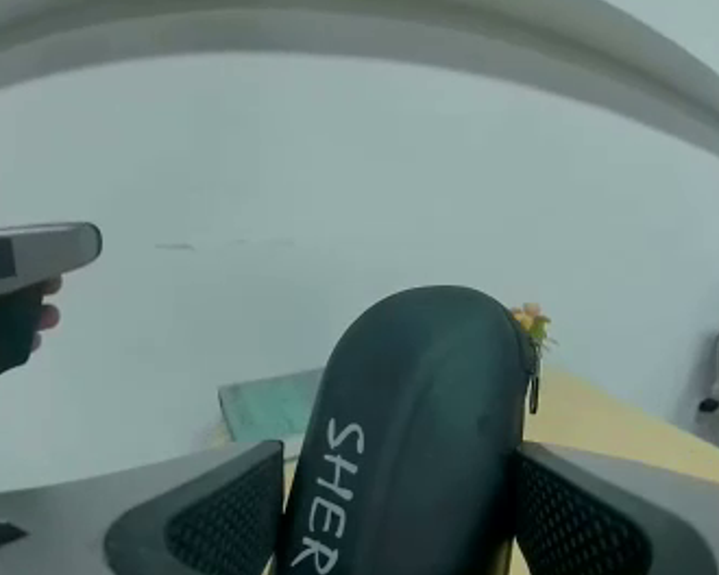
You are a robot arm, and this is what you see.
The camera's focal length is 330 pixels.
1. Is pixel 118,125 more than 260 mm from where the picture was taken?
yes
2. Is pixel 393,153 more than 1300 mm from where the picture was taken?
no
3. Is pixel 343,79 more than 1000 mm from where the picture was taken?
no
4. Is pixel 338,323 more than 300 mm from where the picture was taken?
yes
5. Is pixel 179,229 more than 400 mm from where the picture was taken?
yes
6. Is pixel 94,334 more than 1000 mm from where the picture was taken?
no
